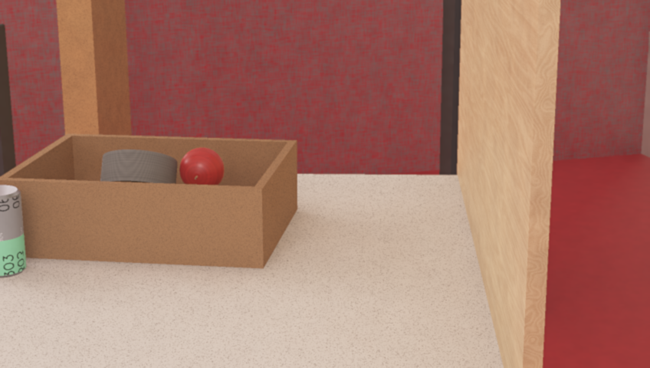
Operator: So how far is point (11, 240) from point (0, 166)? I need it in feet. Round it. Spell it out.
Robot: six feet
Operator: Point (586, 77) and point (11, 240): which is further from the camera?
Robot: point (586, 77)
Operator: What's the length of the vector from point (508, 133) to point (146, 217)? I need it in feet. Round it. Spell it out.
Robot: two feet
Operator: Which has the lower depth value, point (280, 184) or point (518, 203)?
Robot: point (518, 203)
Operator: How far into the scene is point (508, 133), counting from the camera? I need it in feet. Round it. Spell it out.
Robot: four feet
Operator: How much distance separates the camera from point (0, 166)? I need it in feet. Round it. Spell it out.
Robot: twelve feet
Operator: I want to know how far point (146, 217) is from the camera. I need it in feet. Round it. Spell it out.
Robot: six feet
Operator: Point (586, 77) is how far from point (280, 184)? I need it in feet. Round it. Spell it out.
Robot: twelve feet
